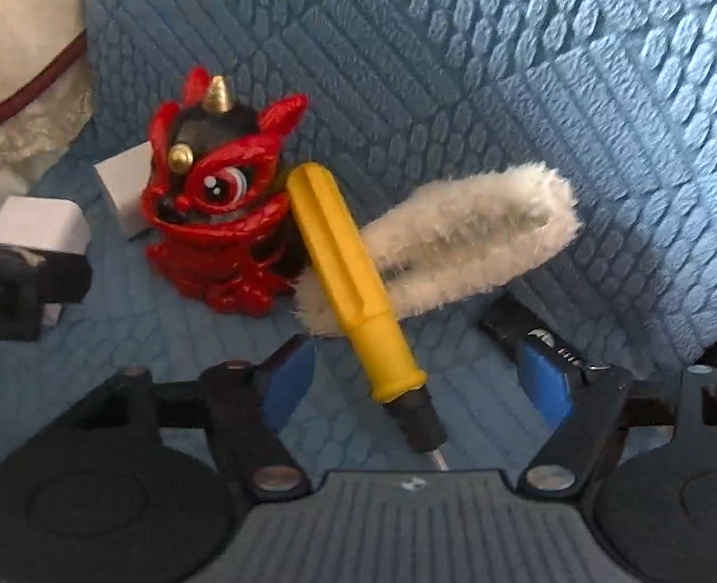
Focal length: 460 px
Query: So how far away from us is the yellow-handled screwdriver at pixel <352, 272> in this picture? (Unit: inches) Return JSON.
Result: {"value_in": 6.4}
Query: Which is further off, pixel <189, 96> or pixel <115, 328>? Return JSON.
Result: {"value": "pixel <115, 328>"}
Query: Give me the depth of pixel <363, 428>. (Unit: inches) Return JSON.
Result: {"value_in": 6.7}
Query: How far from the camera would you say pixel <515, 253> is? (Unit: inches) Return JSON.
Result: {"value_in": 5.9}
Query: From this vantage point, how far off is the figurine at pixel <220, 215>? (Unit: inches) Return JSON.
Result: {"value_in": 6.1}
